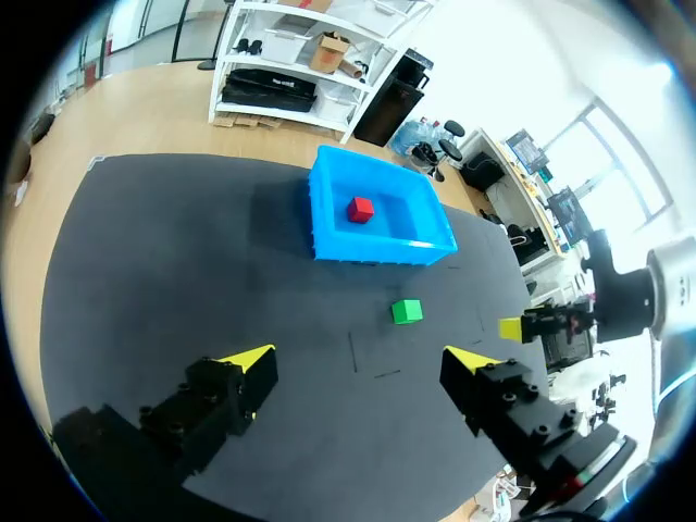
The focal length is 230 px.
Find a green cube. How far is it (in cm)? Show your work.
Location: (407, 310)
Endpoints: (392, 314), (421, 308)
Size in the image = √((421 − 392)² + (314 − 308)²) = 30 px
Real size ≈ 4.2 cm
Depth = focal length × real size / size in the image = 230 × 4.2 / 30 = 32.2 cm
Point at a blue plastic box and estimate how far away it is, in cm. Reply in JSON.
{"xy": [409, 233], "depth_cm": 41.7}
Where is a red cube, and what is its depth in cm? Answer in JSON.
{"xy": [361, 211], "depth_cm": 34.0}
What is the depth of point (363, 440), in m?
0.222
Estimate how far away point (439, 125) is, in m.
1.941
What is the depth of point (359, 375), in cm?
26.2
